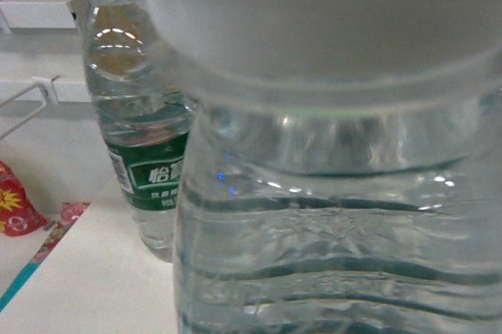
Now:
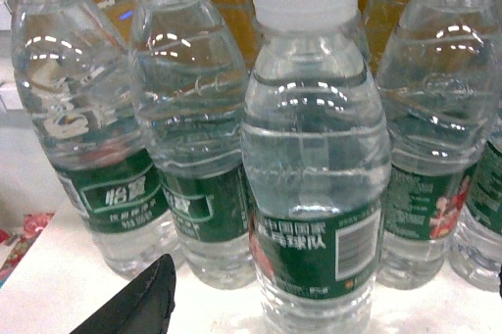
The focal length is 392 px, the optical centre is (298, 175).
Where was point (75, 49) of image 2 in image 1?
[136, 40]
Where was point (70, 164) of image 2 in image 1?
[122, 141]
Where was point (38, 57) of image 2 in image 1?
[106, 45]
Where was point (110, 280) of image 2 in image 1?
[143, 258]
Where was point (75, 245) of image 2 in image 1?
[114, 225]
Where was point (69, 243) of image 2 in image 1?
[108, 223]
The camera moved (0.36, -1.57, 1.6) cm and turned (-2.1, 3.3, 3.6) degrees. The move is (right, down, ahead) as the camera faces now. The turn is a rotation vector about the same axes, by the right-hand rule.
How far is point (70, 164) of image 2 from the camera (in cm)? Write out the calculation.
Match in image 1: (122, 141)
Lens distortion: small
With the camera's turn undone = (122, 141) rotated by (2.1, -3.3, -3.6) degrees = (91, 138)
Parallax in y = 138 - 164 = -26 px
Pixels from centre = 138 - 175 = -37 px
Depth = (focal length * move down - pixels from centre * move ahead) / parallax = (392 * (-1.57) - (-37) * 1.6) / (-26) = (-615.44 - (-59.2)) / (-26) = -556.24 / (-26) = 21.4 cm
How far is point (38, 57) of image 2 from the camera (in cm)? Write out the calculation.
Match in image 1: (106, 45)
Lens distortion: small
With the camera's turn undone = (106, 45) rotated by (2.1, -3.3, -3.6) degrees = (66, 38)
Parallax in x = 66 - 38 = 28 px
Pixels from centre = 66 - 298 = -232 px
Depth = (focal length * move right - pixels from centre * move ahead) / parallax = (392 * 0.36 - (-232) * 1.6) / 28 = (141.12 - (-371.2)) / 28 = 512.32 / 28 = 18.3 cm
